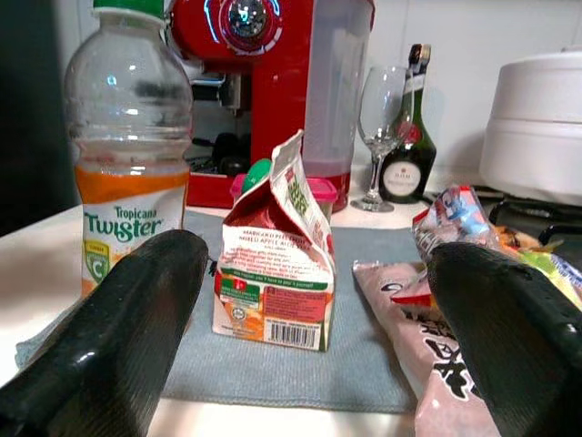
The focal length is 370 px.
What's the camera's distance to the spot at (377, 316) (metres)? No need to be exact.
0.22 m or so.
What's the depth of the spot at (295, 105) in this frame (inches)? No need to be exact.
Estimated at 18 in.
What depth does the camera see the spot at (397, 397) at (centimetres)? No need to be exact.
It's about 17 cm away.
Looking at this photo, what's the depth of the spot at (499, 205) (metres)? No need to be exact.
Around 0.50 m.
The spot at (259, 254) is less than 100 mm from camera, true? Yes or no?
no
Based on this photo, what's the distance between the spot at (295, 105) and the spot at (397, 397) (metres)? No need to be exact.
About 0.35 m.
